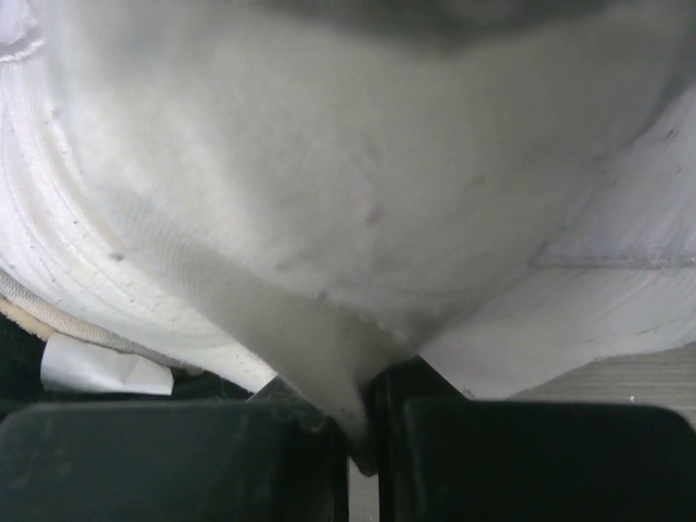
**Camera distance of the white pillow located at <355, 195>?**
6.1 inches

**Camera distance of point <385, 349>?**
4.2 inches

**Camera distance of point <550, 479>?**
1.2 inches

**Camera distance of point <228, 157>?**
6.1 inches

